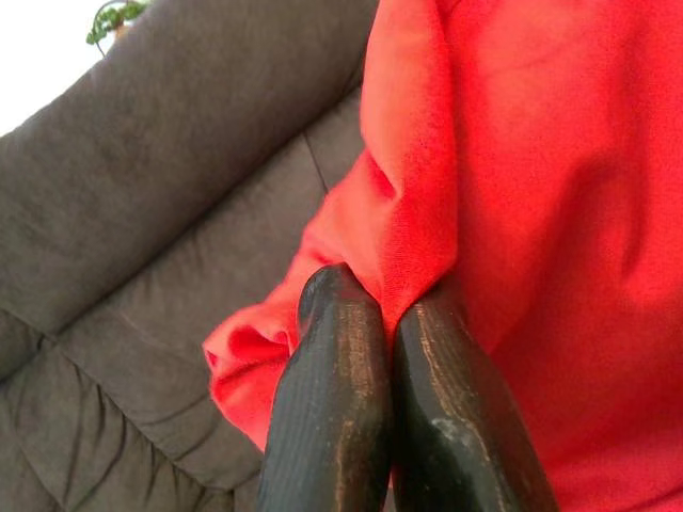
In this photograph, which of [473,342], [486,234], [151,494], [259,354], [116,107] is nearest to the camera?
[473,342]

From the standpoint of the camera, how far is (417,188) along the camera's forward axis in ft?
0.238

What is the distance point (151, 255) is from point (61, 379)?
8.68 inches

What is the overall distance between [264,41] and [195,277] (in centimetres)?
28.3

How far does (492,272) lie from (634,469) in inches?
2.95

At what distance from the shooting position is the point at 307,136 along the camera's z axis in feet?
1.706

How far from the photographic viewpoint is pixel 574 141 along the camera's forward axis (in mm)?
89

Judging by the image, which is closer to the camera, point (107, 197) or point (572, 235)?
point (572, 235)

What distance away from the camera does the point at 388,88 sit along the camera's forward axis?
8.3 centimetres

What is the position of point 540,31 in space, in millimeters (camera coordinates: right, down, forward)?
(44, -50, 96)

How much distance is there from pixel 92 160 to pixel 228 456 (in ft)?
1.383

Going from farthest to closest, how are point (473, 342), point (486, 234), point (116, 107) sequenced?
point (116, 107), point (486, 234), point (473, 342)

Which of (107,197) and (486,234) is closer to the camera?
(486,234)

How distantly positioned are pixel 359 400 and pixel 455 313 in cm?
2.2

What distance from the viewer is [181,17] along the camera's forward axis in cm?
44.0

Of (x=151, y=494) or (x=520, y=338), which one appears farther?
(x=151, y=494)

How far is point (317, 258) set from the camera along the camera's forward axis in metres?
0.098

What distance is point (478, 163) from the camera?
88 mm

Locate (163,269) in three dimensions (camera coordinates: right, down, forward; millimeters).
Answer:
(-220, 19, 531)

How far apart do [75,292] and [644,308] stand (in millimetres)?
579

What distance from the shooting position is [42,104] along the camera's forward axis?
46.5cm

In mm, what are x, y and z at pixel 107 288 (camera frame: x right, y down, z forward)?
(-288, 43, 530)

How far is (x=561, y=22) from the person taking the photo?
3.77 inches
